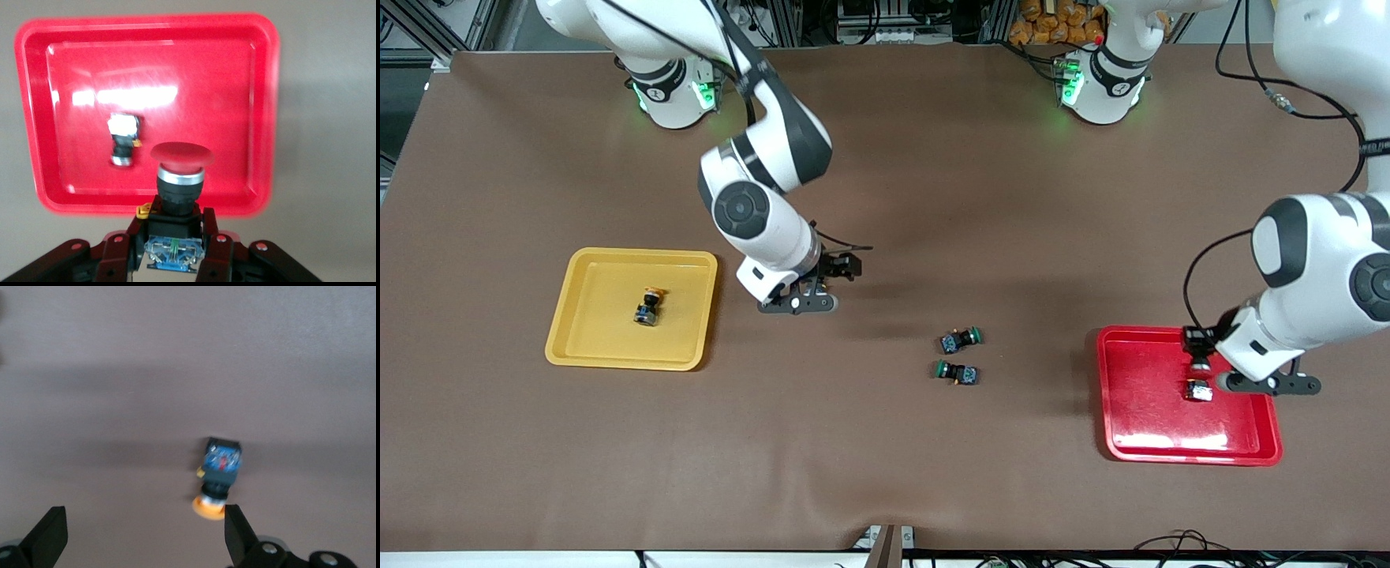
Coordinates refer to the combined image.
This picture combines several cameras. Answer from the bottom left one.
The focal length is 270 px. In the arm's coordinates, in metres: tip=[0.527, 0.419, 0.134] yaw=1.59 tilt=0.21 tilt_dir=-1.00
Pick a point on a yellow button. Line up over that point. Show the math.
Yellow button: at (217, 477)
Spot straight below the gripper: (175, 438)
Gap right in the image ≈ 0.046 m
Gap up in the image ≈ -0.029 m
Image right, in the arm's axes = (cos(yaw), sin(yaw)) = (cos(1.59), sin(1.59)) = (-0.019, 1.000)
Image up, in the arm's axes = (-sin(yaw), cos(yaw)) = (-1.000, -0.019)
Move = gap right × image right + gap up × image up = 0.046 × (-0.019, 1.000) + (-0.029) × (-1.000, -0.019) = (0.028, 0.047) m
Target = tip + move = (0.527, 0.419) + (0.028, 0.047) = (0.555, 0.466) m
Distance to move = √(0.028² + 0.047²) = 0.055 m
Already lined up (within 0.02 m)? 0.055 ≥ 0.02, so no
